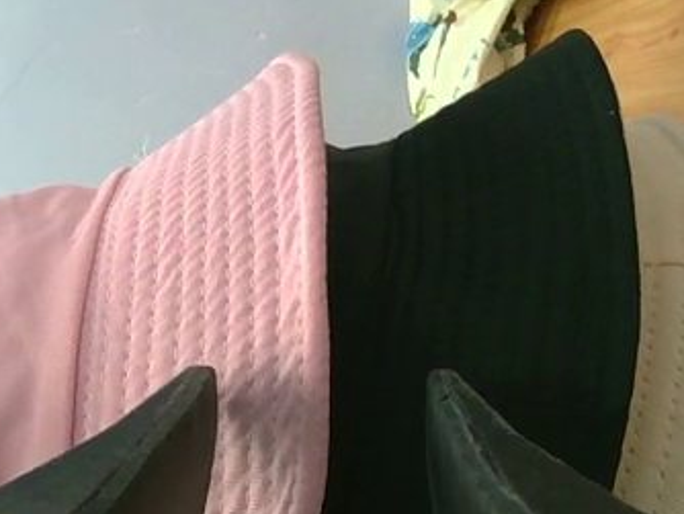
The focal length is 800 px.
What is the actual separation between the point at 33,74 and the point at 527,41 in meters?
0.431

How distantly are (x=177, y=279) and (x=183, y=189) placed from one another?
0.076 feet

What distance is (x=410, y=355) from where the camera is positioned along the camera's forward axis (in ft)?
0.536

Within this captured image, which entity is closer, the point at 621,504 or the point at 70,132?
the point at 621,504

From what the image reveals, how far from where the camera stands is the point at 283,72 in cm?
18.9

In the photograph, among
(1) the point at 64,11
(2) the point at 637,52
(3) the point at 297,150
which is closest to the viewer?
(3) the point at 297,150

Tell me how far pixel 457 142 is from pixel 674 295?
0.060 m

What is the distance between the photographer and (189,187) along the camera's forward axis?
0.177m

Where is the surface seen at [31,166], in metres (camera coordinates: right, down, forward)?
(-0.281, -0.082, 0.728)

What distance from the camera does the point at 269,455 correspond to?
0.147m

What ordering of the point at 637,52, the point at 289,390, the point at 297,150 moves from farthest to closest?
the point at 637,52
the point at 297,150
the point at 289,390

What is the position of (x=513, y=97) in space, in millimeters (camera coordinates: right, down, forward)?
(42, -39, 195)

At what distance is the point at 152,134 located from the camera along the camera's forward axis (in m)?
0.736

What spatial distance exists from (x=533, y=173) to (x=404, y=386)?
2.24 inches

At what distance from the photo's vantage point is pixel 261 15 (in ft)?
2.390

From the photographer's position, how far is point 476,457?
98 mm

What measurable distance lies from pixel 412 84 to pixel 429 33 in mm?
46

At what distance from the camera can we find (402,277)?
169mm

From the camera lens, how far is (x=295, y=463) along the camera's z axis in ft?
0.474

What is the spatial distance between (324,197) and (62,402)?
6.7 centimetres

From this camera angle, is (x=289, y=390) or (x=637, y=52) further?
(x=637, y=52)

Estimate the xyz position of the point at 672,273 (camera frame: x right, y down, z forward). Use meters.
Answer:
(0.074, 0.004, 0.176)

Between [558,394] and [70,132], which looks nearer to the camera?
[558,394]
